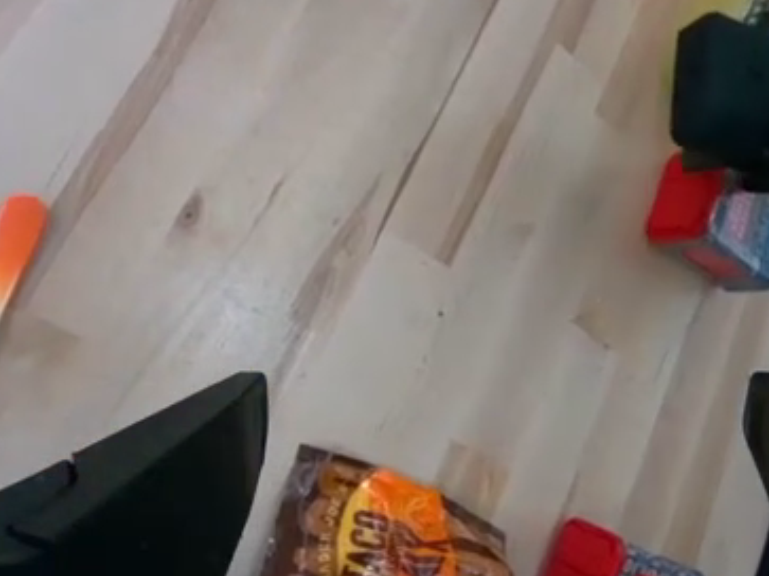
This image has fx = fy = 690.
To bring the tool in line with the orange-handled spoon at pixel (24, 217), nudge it left.
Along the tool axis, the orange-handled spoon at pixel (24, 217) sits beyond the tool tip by 0.165 meters.
